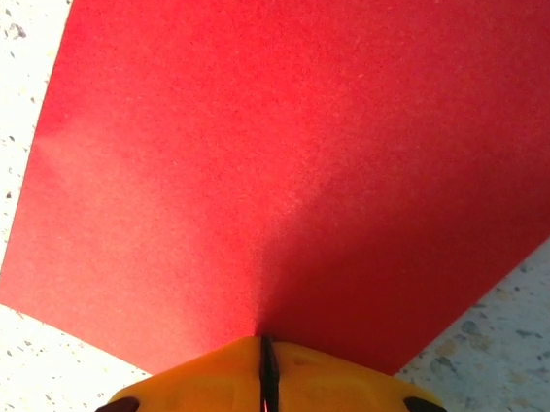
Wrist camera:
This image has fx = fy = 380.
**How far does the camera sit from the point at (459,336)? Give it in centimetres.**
~7.1 cm

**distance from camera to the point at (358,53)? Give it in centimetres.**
~6.2 cm

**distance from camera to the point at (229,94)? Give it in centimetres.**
~7.3 cm

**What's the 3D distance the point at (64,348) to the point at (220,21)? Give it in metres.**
~0.119 m

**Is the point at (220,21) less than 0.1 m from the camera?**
Yes

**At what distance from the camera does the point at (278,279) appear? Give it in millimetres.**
~82 mm

